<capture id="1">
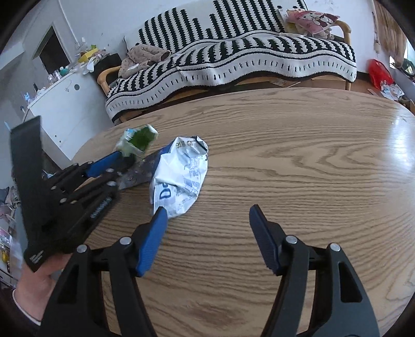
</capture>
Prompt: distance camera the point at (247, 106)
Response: approx. 26.9cm

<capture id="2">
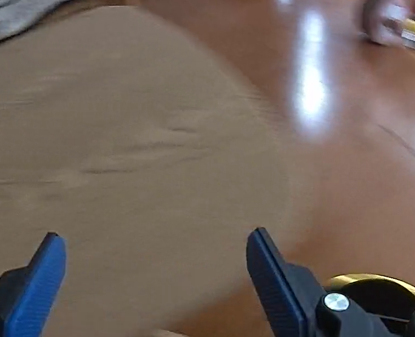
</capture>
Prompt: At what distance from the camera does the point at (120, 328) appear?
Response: approx. 19.2cm

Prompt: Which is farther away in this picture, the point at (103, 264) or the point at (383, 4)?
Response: the point at (383, 4)

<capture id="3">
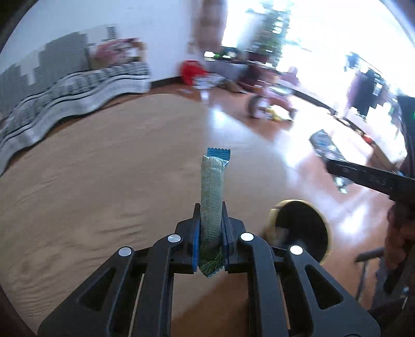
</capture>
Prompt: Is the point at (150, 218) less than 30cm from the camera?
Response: yep

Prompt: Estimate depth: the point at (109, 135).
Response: approx. 31.7cm

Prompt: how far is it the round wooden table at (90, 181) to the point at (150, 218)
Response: approx. 13.6cm

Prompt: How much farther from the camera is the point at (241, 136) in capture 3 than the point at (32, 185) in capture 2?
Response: 8.7cm

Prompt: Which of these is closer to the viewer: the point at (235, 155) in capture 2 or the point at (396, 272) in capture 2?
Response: the point at (235, 155) in capture 2

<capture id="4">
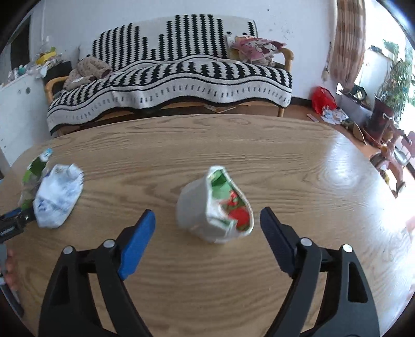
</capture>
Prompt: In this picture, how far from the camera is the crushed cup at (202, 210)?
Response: approx. 10.1cm

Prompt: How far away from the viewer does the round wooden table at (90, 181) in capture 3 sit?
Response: approx. 22.1cm

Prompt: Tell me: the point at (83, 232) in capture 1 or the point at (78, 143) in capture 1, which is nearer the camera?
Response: the point at (83, 232) in capture 1

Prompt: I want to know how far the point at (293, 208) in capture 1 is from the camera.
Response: approx. 14.0cm

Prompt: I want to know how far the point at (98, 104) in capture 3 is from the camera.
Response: approx. 74.3cm

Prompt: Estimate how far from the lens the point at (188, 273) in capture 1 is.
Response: approx. 13.0cm

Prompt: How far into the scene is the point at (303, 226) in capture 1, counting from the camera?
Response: approx. 12.5cm

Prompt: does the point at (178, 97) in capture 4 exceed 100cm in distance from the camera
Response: nope

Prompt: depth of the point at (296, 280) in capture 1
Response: approx. 4.6cm

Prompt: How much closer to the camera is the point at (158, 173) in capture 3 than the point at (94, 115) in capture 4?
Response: 44.6cm

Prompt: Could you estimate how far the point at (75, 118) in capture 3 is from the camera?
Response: approx. 66.7cm

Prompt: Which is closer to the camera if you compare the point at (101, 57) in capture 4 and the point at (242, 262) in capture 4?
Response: the point at (242, 262) in capture 4

